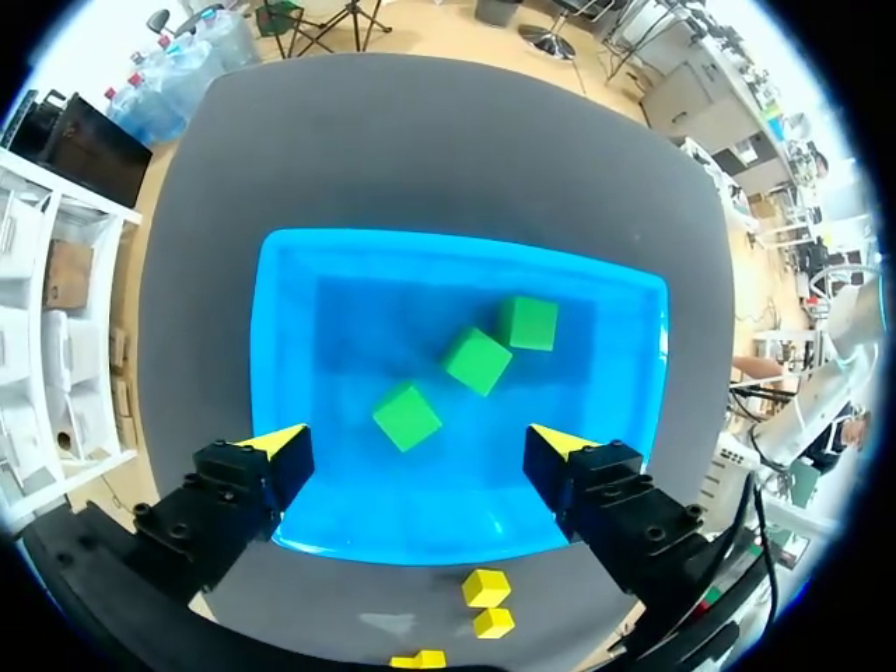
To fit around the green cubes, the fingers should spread 3.0 cm.
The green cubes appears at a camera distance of 16.4 cm.
